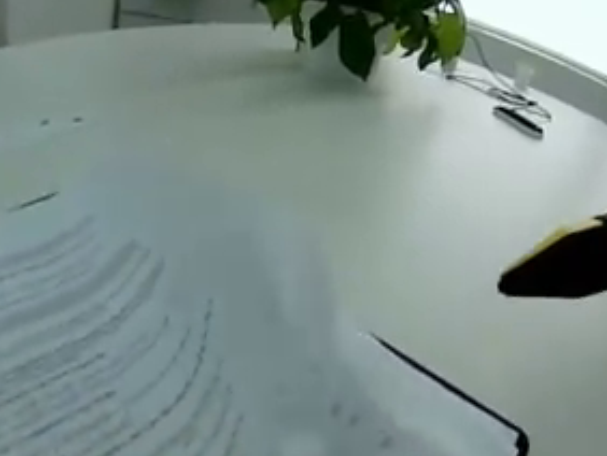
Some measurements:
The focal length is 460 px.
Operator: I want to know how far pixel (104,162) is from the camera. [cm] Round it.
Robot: The camera is 34 centimetres from pixel (104,162).
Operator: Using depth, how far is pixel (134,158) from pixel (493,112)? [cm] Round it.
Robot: My estimate is 70 centimetres.
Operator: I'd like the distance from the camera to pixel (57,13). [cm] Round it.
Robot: Somewhere near 219 centimetres.
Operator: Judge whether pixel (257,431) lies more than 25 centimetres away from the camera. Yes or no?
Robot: no
